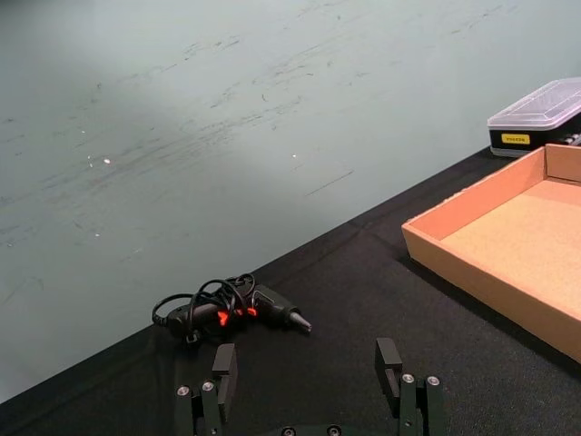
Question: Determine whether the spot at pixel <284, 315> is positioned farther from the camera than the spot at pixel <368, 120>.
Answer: No.

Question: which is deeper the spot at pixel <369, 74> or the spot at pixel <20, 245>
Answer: The spot at pixel <369, 74>.

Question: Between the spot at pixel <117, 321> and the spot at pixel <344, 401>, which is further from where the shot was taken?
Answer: The spot at pixel <117, 321>.

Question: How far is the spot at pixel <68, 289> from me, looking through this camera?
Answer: ~0.674 m.

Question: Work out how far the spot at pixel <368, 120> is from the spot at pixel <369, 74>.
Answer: ~0.091 m.

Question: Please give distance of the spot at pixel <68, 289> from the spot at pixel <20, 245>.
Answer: ~0.114 m.

